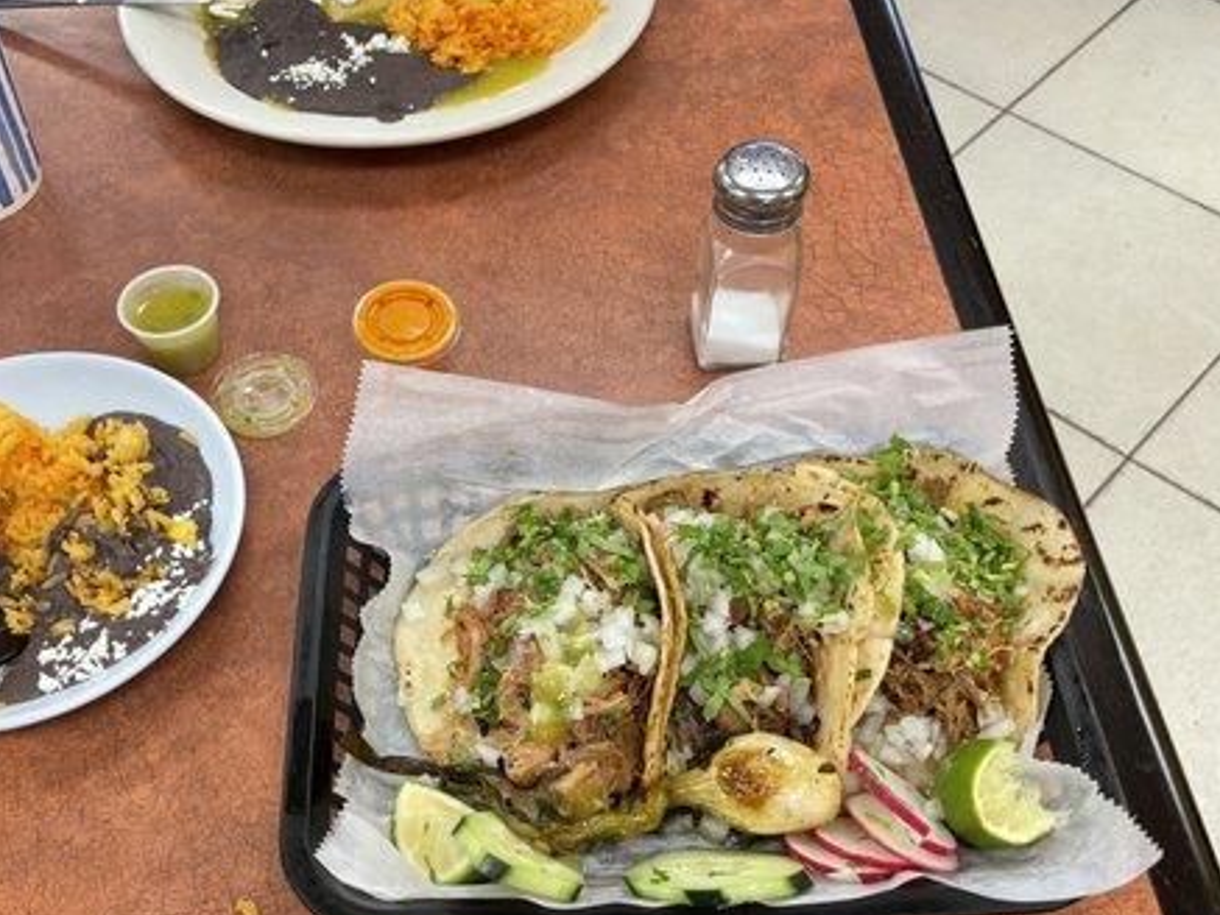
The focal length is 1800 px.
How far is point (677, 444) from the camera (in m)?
0.682
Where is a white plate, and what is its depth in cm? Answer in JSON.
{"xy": [48, 408], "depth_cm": 72.2}
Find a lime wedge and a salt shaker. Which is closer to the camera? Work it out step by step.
Lime wedge: pixel (992, 796), depth ≈ 57.0 cm
Salt shaker: pixel (749, 255), depth ≈ 70.8 cm
Comparison: 57.0 < 70.8
Closer to the camera: lime wedge
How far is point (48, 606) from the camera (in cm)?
66.1
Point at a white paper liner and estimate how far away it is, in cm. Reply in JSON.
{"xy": [604, 447], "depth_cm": 68.0}
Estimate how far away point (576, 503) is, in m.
0.662
